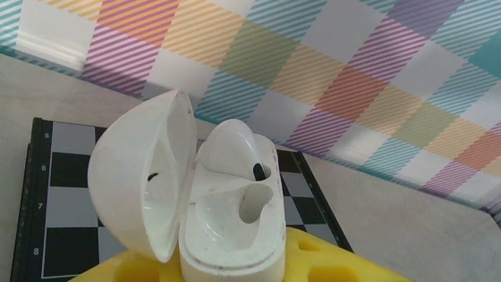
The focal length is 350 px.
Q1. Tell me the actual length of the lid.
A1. 3.2 cm

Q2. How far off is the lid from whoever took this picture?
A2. 5.9 cm

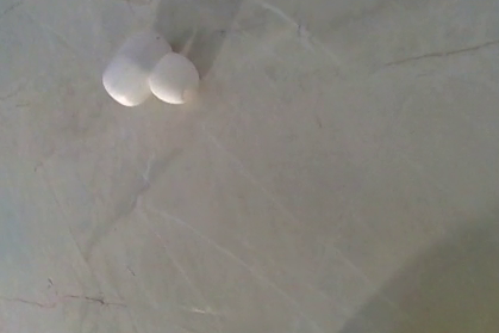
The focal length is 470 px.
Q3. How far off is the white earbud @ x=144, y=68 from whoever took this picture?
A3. 11.6 cm

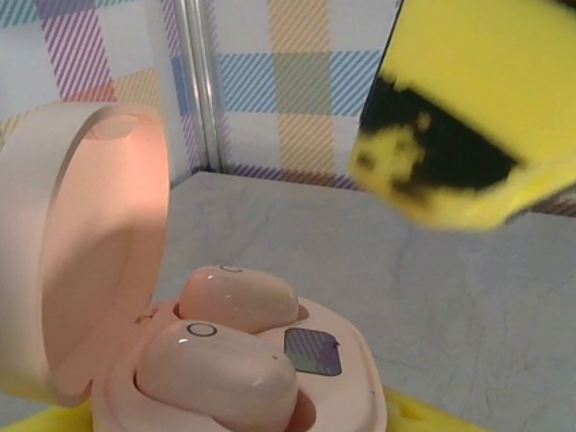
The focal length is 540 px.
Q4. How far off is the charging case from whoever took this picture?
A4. 7.8 cm

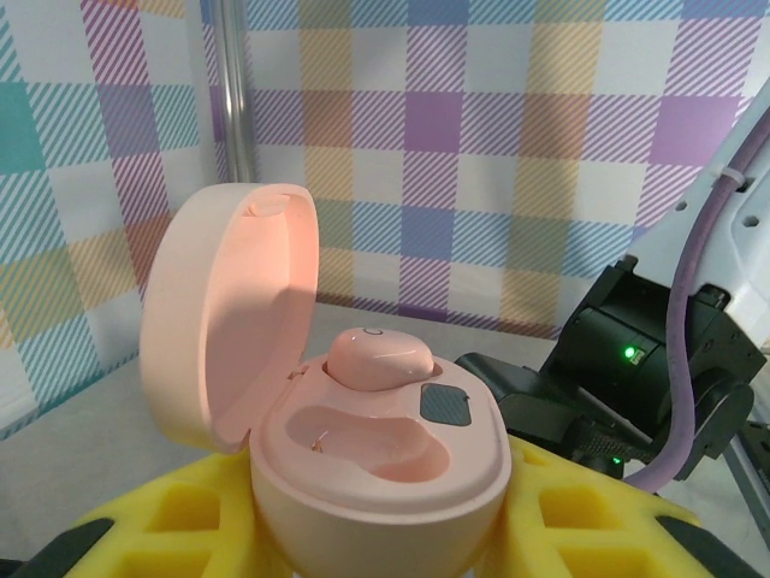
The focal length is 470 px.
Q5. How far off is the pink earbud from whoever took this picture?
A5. 8.6 cm

